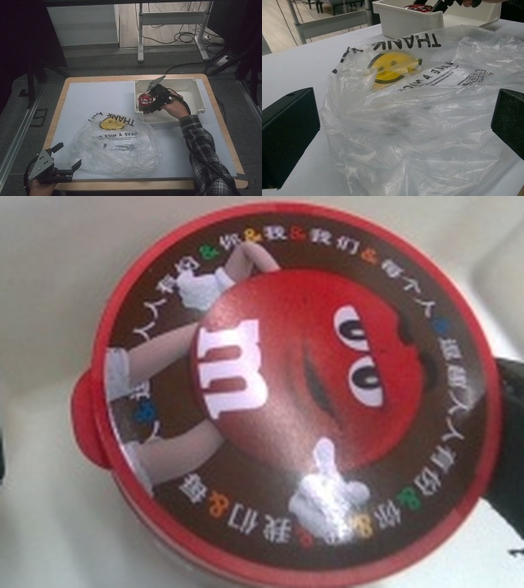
**Question:** how far between the surface at (515, 227) and the candy tub @ (295, 397)
**Answer:** 4.8 in

**Question:** Ranking the surface at (137, 237) and the candy tub @ (295, 397) by distance from the camera, which comes out farther?
**Answer:** The surface at (137, 237)

**Question:** depth of the surface at (368, 372)
**Answer:** 3.4 in

